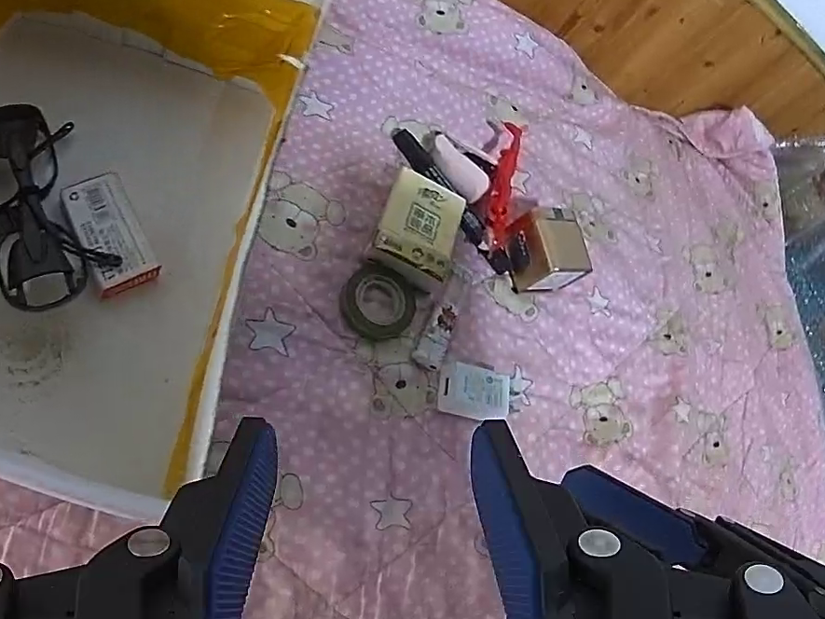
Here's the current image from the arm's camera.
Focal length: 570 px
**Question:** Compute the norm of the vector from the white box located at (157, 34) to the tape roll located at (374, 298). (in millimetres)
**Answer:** 240mm.

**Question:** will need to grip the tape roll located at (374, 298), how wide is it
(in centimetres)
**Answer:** 4.8cm.

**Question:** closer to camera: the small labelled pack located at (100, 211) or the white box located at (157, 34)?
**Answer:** The small labelled pack.

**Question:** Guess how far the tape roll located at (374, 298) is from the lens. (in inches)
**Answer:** 14.5in.

